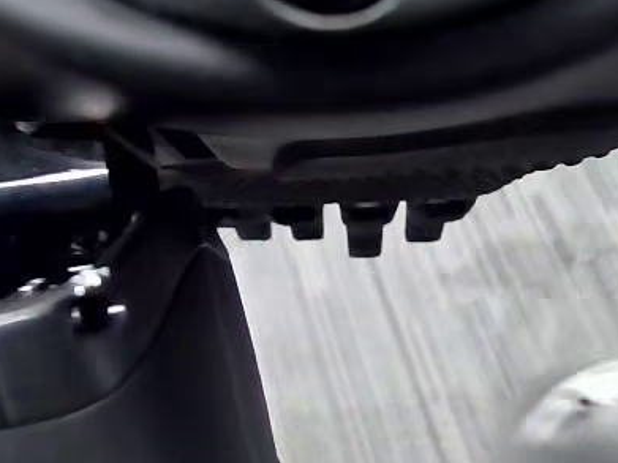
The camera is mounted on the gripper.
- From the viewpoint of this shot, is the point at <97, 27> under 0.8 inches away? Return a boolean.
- False
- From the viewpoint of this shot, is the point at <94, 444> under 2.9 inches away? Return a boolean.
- True
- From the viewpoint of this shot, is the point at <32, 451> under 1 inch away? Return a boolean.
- False
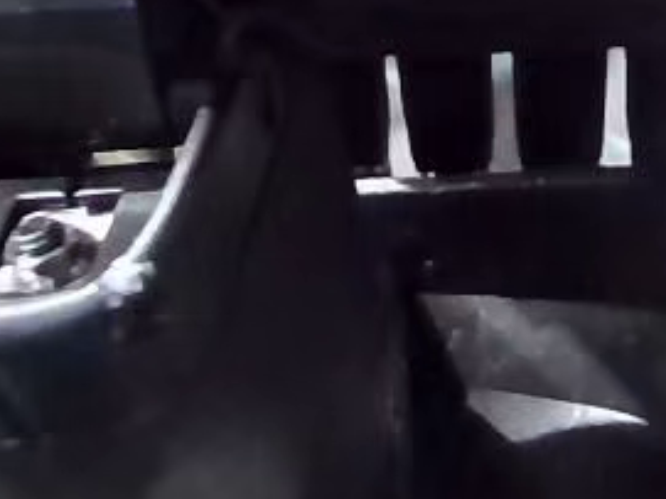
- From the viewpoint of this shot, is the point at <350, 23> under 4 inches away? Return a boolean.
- True
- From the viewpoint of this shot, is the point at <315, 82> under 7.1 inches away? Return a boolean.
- True
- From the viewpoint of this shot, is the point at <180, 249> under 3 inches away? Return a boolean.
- True
